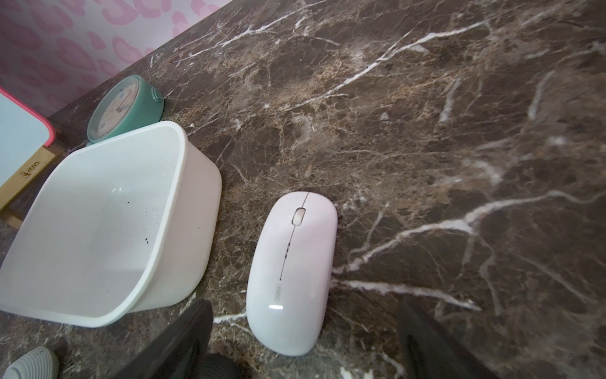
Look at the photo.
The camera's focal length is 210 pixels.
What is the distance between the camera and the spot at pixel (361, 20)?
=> About 251 mm
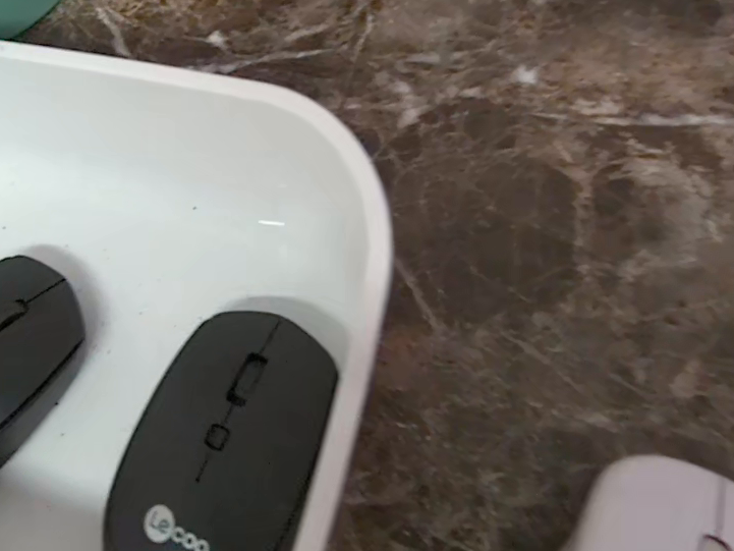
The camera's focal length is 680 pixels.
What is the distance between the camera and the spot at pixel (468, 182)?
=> About 252 mm
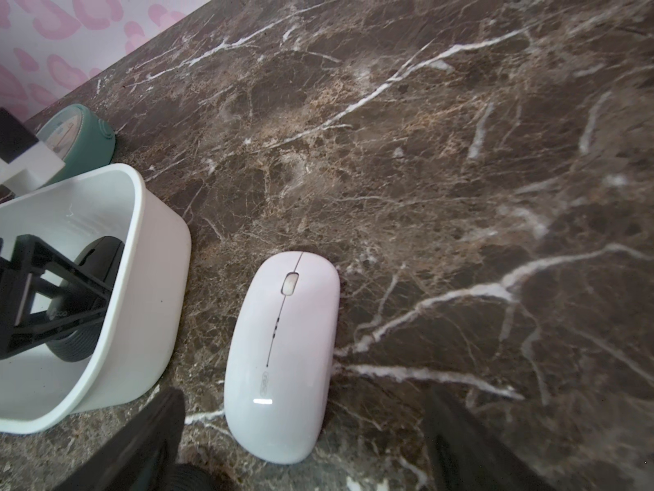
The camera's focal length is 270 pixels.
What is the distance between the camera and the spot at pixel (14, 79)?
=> About 445 mm
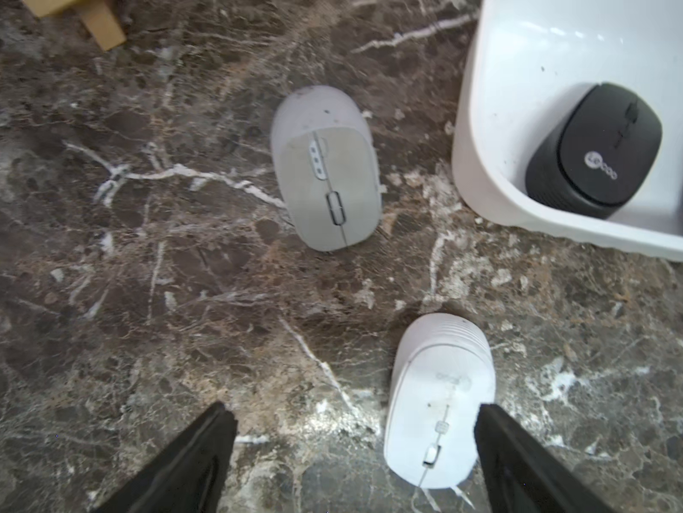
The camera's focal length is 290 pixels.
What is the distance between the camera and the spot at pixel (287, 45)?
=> About 214 mm
